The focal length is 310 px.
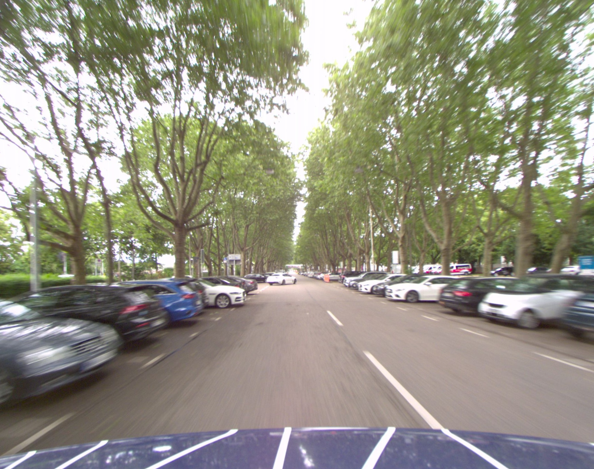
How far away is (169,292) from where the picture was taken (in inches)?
342

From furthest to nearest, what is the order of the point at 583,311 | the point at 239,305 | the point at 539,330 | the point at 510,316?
the point at 239,305
the point at 539,330
the point at 510,316
the point at 583,311

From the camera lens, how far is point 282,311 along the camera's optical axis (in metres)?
12.7

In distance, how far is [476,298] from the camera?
1023 cm

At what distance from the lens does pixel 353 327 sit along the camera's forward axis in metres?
8.92

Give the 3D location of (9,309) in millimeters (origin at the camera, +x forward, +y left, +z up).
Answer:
(5782, 5714, -1468)

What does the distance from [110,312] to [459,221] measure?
42733 millimetres

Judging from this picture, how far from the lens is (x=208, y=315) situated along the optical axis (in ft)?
39.2

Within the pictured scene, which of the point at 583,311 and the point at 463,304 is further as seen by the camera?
the point at 463,304

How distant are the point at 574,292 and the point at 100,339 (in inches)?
464

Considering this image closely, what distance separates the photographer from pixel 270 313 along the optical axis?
12.1 m

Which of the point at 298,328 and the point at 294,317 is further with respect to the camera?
the point at 294,317

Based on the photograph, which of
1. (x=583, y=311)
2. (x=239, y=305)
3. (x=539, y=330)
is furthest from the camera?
(x=239, y=305)

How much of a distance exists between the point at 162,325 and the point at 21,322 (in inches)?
102

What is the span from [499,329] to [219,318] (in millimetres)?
9105

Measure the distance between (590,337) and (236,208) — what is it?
137ft

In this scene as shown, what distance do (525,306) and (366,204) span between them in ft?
92.3

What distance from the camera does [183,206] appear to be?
20.5 m

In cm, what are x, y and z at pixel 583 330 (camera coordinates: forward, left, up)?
(656, -615, -208)

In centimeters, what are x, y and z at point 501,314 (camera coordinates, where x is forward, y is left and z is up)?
(883, -592, -233)

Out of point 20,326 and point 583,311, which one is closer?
point 20,326

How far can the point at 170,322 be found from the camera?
837 centimetres

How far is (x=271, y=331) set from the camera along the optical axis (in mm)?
8370
